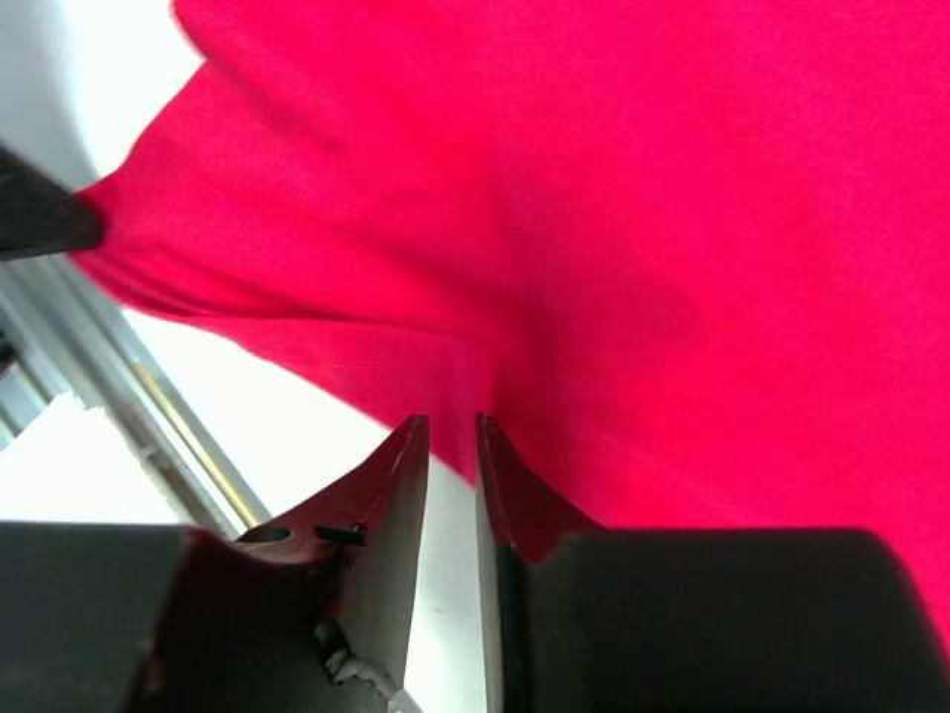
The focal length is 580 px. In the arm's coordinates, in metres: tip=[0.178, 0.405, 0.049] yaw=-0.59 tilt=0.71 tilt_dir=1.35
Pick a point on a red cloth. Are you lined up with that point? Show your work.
Red cloth: at (641, 229)
Going straight down, the gripper lands at: (480, 401)
Offset right in the image ≈ 0.042 m
Offset up in the image ≈ 0.050 m
Image right, in the arm's axes = (cos(yaw), sin(yaw)) = (cos(-0.59), sin(-0.59)) = (0.831, -0.556)
Image up, in the arm's axes = (-sin(yaw), cos(yaw)) = (0.556, 0.831)
Move = offset right × image right + offset up × image up = 0.042 × (0.831, -0.556) + 0.050 × (0.556, 0.831) = (0.063, 0.018) m
Goal = tip + move = (0.178, 0.405) + (0.063, 0.018) = (0.241, 0.423) m
Distance to move = √(0.063² + 0.018²) = 0.066 m
Lined up (within 0.02 m)? 0.066 ≥ 0.02, so no
